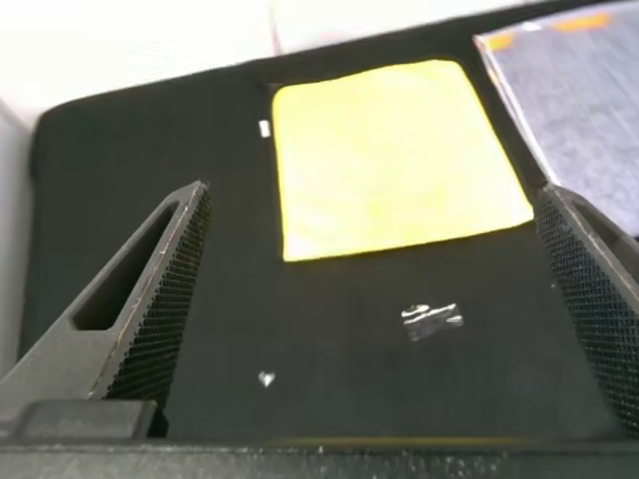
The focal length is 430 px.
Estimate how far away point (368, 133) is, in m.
0.565
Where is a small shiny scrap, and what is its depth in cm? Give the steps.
Location: (429, 317)
Edges: (404, 327), (459, 309)
Size in the image = sqrt((459 - 404)**2 + (327 - 309)**2) = 58 px
Physical size ~ 6.1 cm
Distance = focal length * physical size / size in the image = 430 * 6.1 / 58 = 45.2 cm
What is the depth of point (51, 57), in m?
0.576
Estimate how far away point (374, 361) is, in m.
0.429
